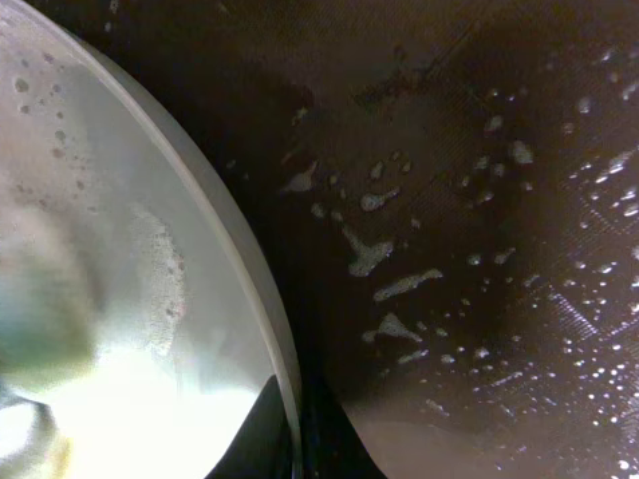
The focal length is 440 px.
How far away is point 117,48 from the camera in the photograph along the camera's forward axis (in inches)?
3.54

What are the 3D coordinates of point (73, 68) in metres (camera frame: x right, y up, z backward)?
(-0.053, 0.037, -0.090)

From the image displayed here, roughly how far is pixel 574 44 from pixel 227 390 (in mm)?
92

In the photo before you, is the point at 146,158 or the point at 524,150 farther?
the point at 146,158

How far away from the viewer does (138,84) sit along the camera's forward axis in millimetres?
90

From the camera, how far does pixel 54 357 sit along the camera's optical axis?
0.11 metres

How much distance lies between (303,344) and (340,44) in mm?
60

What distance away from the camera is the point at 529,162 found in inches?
2.72

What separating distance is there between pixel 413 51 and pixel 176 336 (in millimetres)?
78

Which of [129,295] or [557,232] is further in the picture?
[129,295]

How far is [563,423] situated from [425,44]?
7.0 cm

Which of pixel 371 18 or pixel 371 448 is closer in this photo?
pixel 371 18

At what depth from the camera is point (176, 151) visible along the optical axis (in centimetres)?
8.7

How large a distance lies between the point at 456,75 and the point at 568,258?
0.03 metres

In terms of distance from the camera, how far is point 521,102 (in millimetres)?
67

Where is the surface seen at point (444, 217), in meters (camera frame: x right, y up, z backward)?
(0.021, 0.004, -0.076)

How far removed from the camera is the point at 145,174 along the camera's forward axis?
0.298ft

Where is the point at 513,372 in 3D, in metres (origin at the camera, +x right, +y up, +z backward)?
(0.035, -0.024, -0.080)

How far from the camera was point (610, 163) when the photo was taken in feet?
0.21

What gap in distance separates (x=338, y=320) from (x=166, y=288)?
0.04m

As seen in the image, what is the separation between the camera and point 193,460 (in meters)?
0.11
